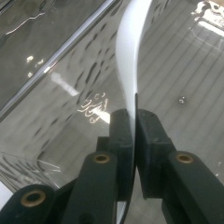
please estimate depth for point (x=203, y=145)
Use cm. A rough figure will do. 18 centimeters
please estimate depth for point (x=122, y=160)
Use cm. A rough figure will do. 7 centimeters
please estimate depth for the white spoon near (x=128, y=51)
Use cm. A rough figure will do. 10 centimeters
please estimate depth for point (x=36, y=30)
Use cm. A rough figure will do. 18 centimeters
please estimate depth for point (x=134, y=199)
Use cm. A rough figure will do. 16 centimeters
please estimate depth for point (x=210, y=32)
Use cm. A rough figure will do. 22 centimeters
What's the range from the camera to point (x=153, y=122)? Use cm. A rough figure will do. 9 centimeters
